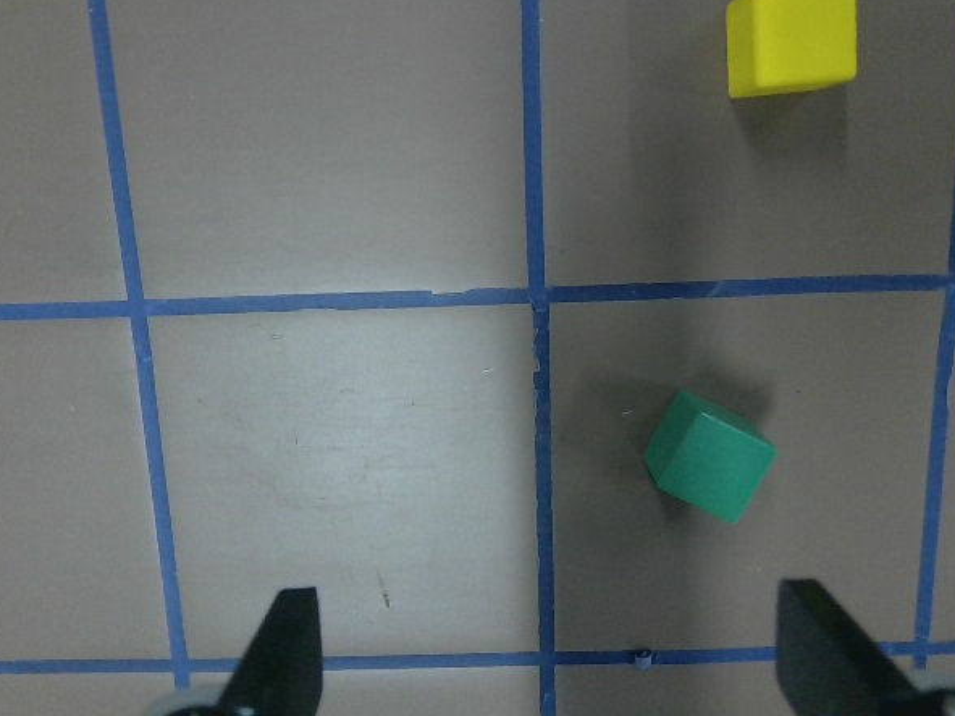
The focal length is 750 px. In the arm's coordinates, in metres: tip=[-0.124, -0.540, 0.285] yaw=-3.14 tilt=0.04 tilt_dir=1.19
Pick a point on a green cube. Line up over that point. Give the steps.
Green cube: pixel (708, 456)
Going straight down, the gripper lands at: (514, 356)
Error right in the picture ≈ 0.103 m
Error up in the picture ≈ -0.049 m
Picture right, in the arm's axes = (cos(yaw), sin(yaw)) = (cos(-3.14), sin(-3.14)) = (-1.000, -0.002)
Picture up, in the arm's axes = (-sin(yaw), cos(yaw)) = (0.002, -1.000)
Move = error right × picture right + error up × picture up = 0.103 × (-1.000, -0.002) + (-0.049) × (0.002, -1.000) = (-0.103, 0.049) m
Goal = tip + move = (-0.124, -0.540) + (-0.103, 0.049) = (-0.227, -0.491) m
Distance to move = √((-0.103)² + 0.049²) = 0.114 m
Already lined up (within 0.02 m)? 0.114 ≥ 0.02, so no
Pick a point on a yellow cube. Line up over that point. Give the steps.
Yellow cube: pixel (790, 25)
Going straight down, the gripper lands at: (514, 356)
Error right in the picture ≈ 0.136 m
Error up in the picture ≈ 0.172 m
Picture right, in the arm's axes = (cos(yaw), sin(yaw)) = (cos(-3.14), sin(-3.14)) = (-1.000, -0.002)
Picture up, in the arm's axes = (-sin(yaw), cos(yaw)) = (0.002, -1.000)
Move = error right × picture right + error up × picture up = 0.136 × (-1.000, -0.002) + 0.172 × (0.002, -1.000) = (-0.136, -0.172) m
Goal = tip + move = (-0.124, -0.540) + (-0.136, -0.172) = (-0.260, -0.712) m
Distance to move = √((-0.136)² + (-0.172)²) = 0.219 m
Already lined up (within 0.02 m)? 0.219 ≥ 0.02, so no
